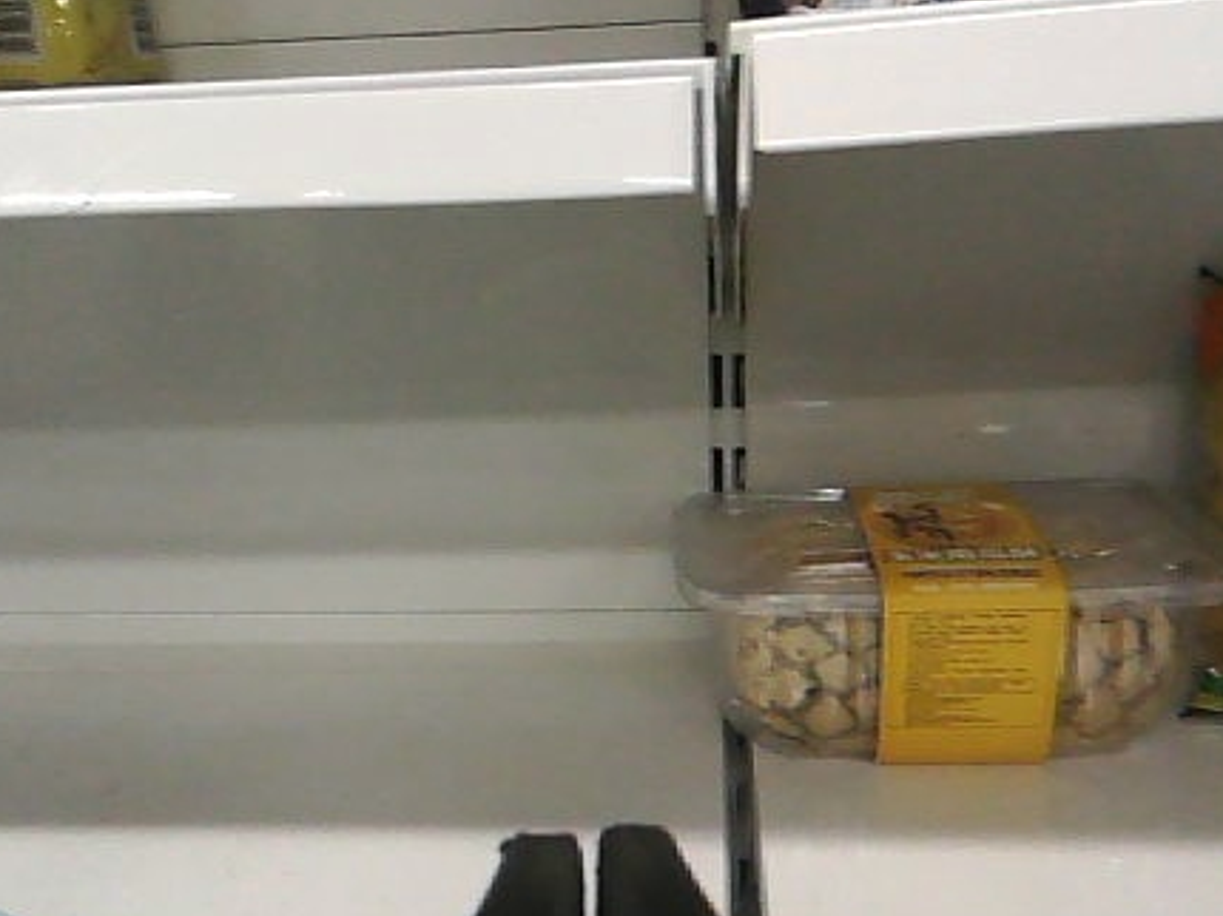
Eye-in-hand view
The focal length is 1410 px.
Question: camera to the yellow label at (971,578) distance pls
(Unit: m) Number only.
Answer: 0.585

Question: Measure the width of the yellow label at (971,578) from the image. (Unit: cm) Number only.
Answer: 7.3

